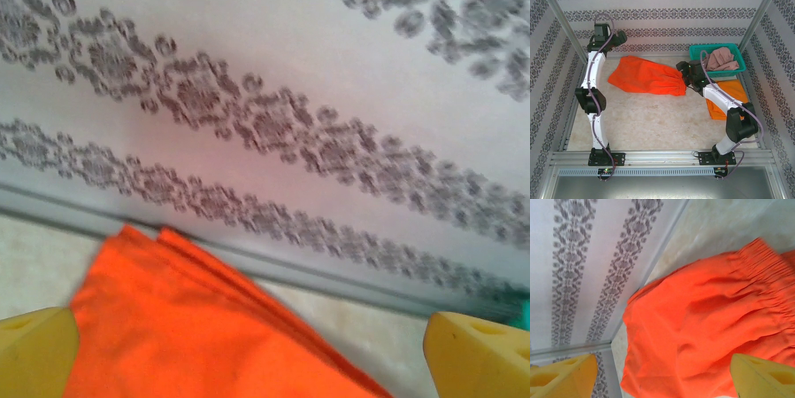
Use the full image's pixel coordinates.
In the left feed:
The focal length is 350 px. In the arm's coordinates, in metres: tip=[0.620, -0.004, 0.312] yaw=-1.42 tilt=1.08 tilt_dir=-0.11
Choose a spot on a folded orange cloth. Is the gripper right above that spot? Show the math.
Folded orange cloth: pixel (210, 339)
Spot straight below the gripper: (111, 388)
Error right in the image ≈ 0.084 m
Error up in the image ≈ 0.046 m
Image right, in the arm's axes = (cos(yaw), sin(yaw)) = (cos(-1.42), sin(-1.42)) = (0.150, -0.989)
Image up, in the arm's axes = (-sin(yaw), cos(yaw)) = (0.989, 0.150)
Move = error right × image right + error up × image up = 0.084 × (0.150, -0.989) + 0.046 × (0.989, 0.150) = (0.058, -0.076) m
New position = tip + move = (0.620, -0.004) + (0.058, -0.076) = (0.678, -0.080) m
Length of the move = √(0.058² + (-0.076)²) = 0.096 m
Lined up (within 0.02 m)? 0.096 ≥ 0.02, so no
